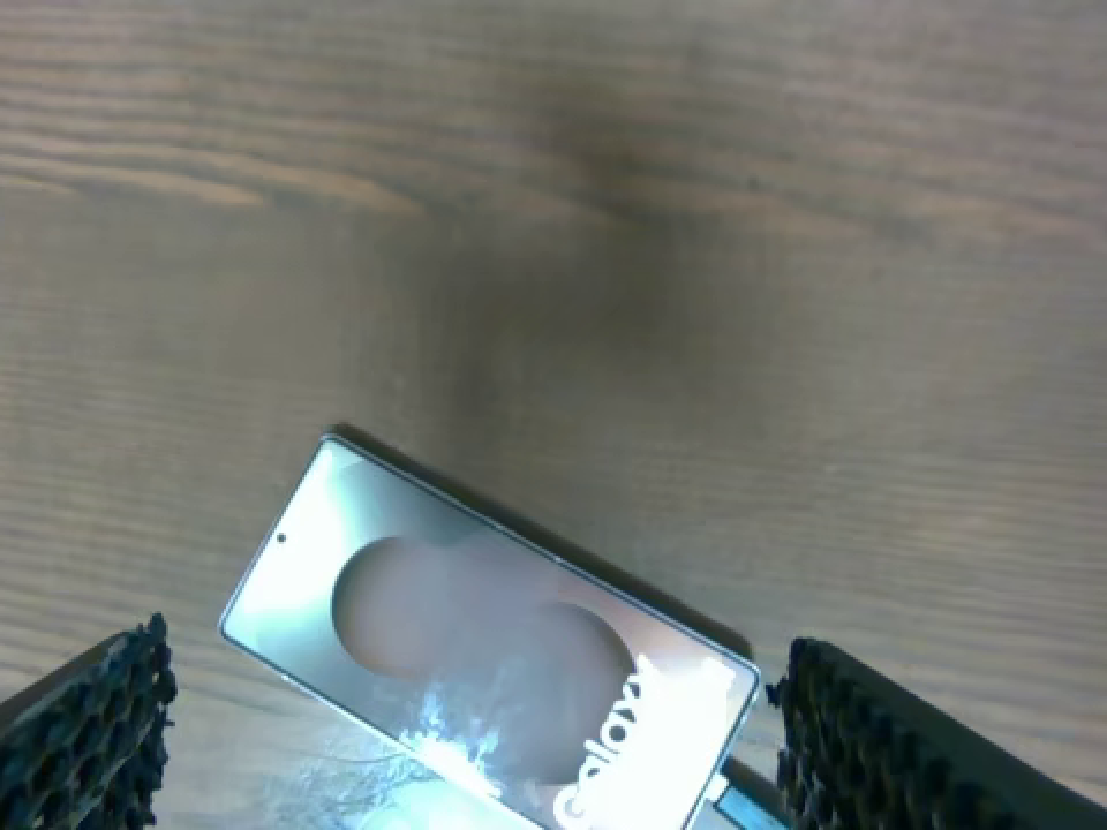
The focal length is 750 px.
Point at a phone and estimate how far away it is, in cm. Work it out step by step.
Location: (554, 683)
Edges: (269, 532), (715, 774)
Span in pixels = √((715 - 269)² + (774 - 532)²) = 507 px
Physical span ≈ 16.5 cm
Depth = focal length × physical span / span in pixels = 750 × 16.5 / 507 = 24.4 cm
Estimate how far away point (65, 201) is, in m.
0.287
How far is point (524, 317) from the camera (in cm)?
27.0
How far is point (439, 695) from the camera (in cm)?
24.9
